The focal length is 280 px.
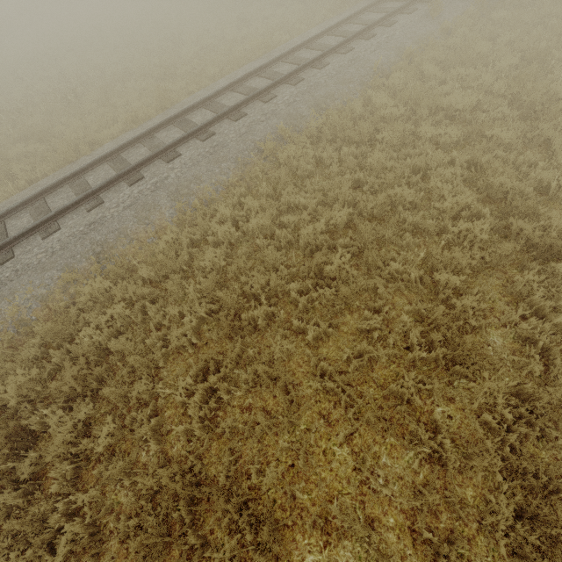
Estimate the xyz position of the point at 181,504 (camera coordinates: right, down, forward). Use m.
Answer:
(-1.24, 2.78, 3.50)

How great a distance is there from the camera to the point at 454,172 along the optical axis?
6.21 meters

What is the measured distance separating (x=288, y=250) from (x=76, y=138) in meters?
10.4

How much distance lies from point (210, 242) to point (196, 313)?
193 cm

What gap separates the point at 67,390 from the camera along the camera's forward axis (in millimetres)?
4637

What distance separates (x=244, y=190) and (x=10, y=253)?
5.91 m

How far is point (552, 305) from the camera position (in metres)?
4.26

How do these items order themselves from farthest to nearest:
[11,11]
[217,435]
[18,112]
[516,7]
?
1. [11,11]
2. [18,112]
3. [516,7]
4. [217,435]

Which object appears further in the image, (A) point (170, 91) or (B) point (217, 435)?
(A) point (170, 91)

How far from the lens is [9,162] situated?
1026cm

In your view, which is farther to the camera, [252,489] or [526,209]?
[526,209]

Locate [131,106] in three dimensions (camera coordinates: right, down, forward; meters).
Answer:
(-6.41, -7.46, 12.02)

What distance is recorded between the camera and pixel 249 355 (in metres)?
4.82

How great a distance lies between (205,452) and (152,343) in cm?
216

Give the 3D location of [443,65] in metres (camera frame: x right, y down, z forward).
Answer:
(5.25, -6.95, 9.05)

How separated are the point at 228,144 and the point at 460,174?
19.8 feet

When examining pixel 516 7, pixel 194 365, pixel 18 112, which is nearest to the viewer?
pixel 194 365

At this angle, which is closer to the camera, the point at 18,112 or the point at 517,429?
the point at 517,429

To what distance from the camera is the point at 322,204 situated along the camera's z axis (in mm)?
6605

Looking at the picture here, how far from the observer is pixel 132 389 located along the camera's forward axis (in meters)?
4.78

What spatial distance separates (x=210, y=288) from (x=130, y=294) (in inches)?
68.4

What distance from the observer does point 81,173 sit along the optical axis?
27.5ft

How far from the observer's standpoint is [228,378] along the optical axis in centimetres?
447
